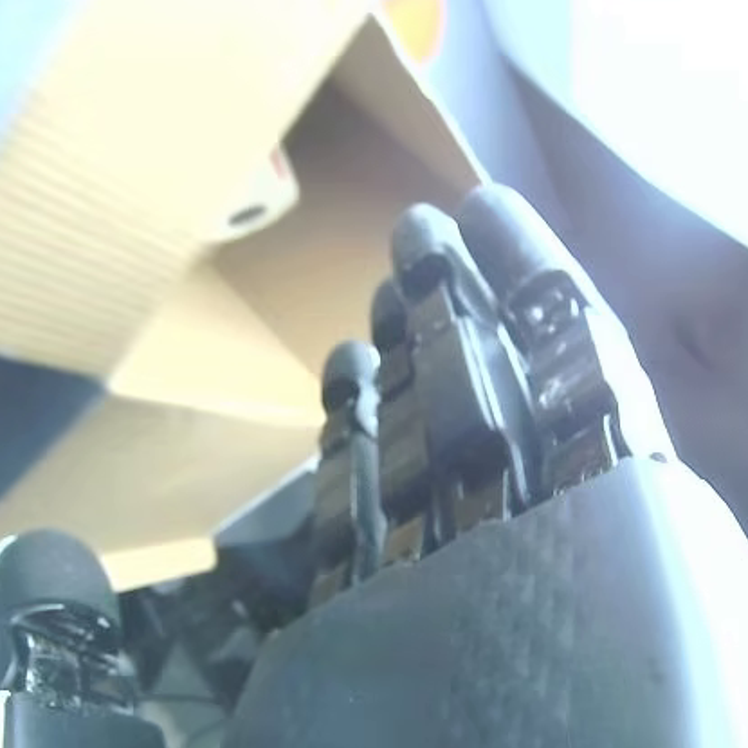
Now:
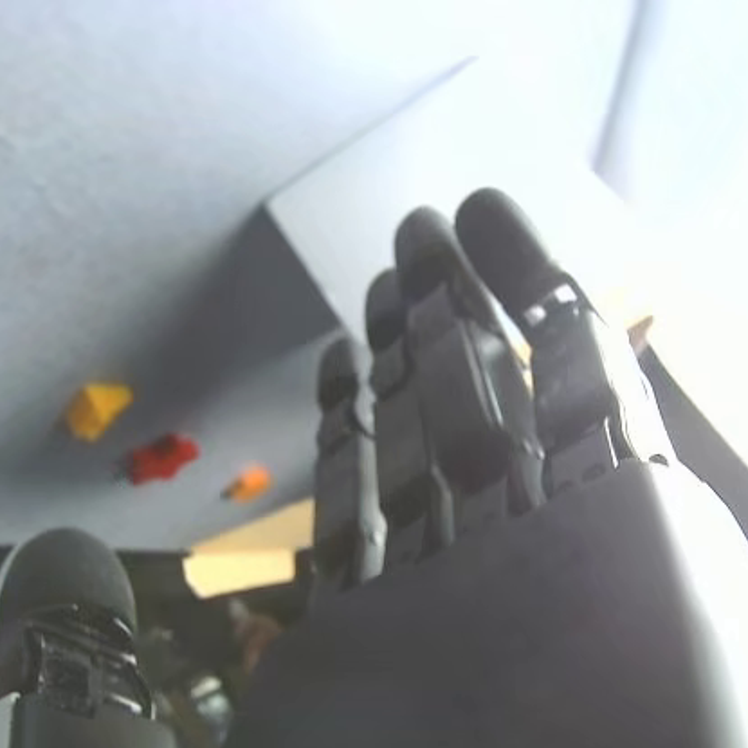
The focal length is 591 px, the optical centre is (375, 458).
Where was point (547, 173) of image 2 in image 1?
out of view
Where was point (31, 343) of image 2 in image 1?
out of view
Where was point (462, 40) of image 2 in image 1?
out of view
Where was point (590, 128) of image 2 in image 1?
out of view
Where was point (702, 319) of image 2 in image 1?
[678, 104]
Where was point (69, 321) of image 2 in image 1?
out of view
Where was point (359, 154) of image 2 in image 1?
out of view
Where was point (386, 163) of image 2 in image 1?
[20, 27]
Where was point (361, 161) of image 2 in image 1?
out of view
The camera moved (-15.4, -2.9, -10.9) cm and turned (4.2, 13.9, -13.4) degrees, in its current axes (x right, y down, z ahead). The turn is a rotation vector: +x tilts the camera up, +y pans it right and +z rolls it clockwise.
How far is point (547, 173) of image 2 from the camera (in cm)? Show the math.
In image 1: out of view, so can't triangulate
Depth by eye: about 29.5 cm
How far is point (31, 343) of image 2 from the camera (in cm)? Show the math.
In image 1: out of view, so can't triangulate
Depth by eye: about 32.7 cm
